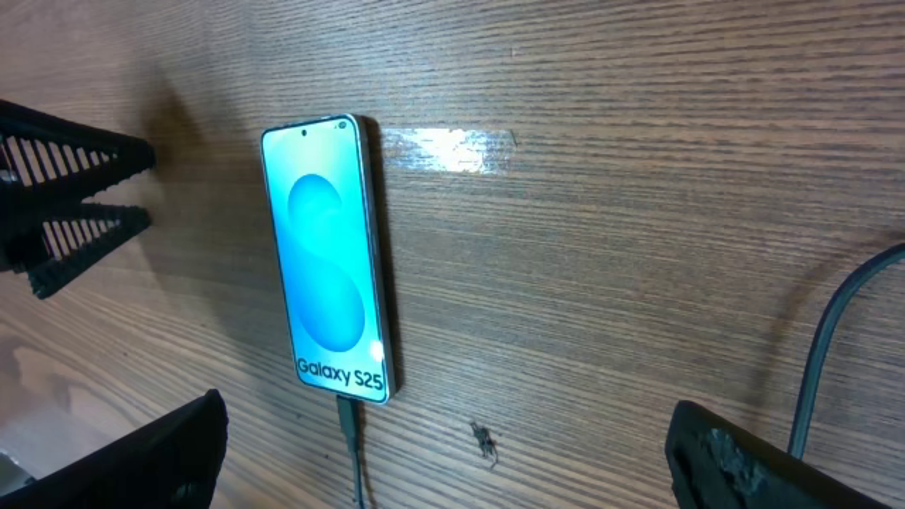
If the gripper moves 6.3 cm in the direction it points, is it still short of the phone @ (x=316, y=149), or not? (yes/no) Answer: yes
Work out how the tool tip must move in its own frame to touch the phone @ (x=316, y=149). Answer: You'd move 65 mm to the left, 24 mm up and 152 mm forward.
